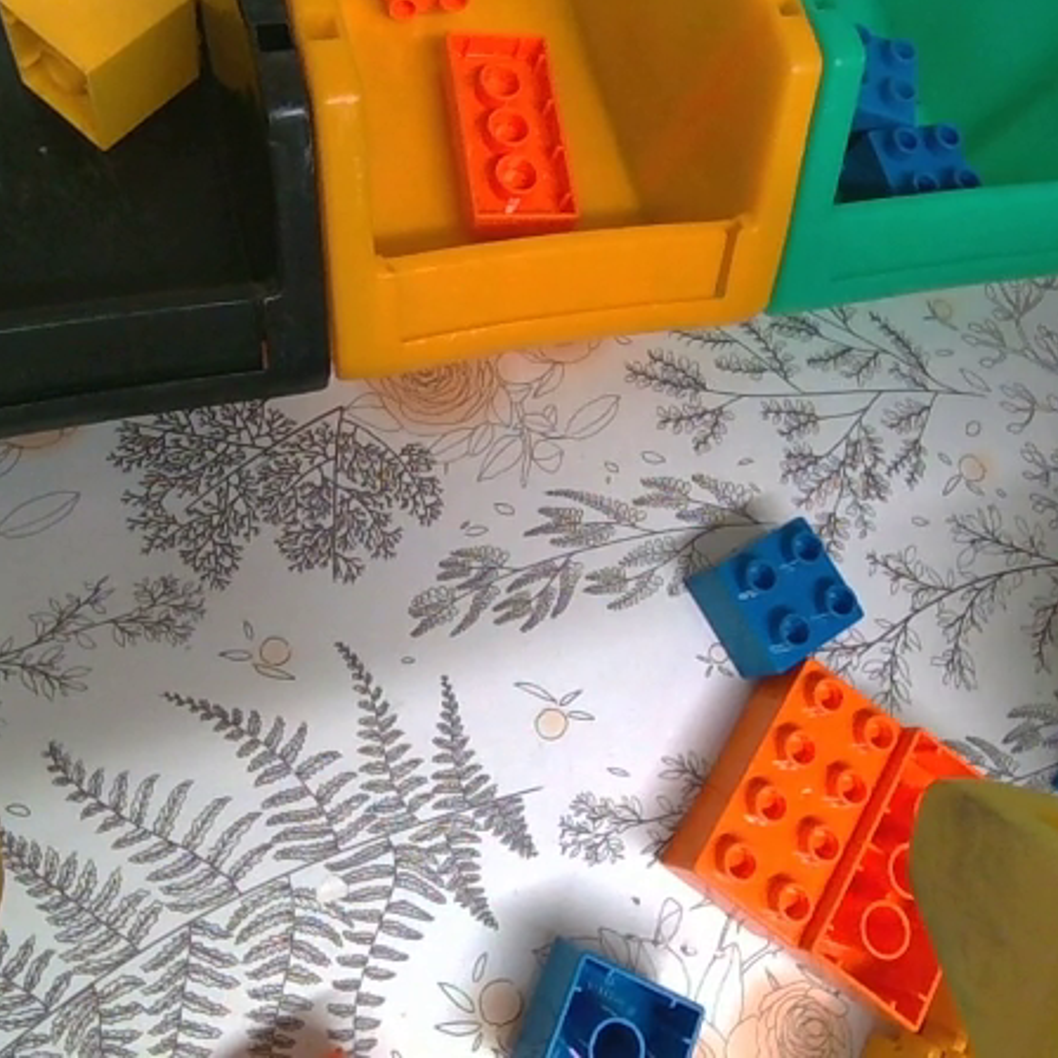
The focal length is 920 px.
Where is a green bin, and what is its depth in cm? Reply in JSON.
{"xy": [1045, 29], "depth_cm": 27.5}
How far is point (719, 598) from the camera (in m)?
0.244
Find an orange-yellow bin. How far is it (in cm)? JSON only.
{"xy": [676, 29], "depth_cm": 24.8}
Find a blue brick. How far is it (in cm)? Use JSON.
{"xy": [775, 598], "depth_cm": 24.0}
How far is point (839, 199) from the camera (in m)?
0.300
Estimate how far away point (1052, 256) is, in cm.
27.5
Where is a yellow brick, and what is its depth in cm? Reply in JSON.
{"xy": [100, 20], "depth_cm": 23.0}
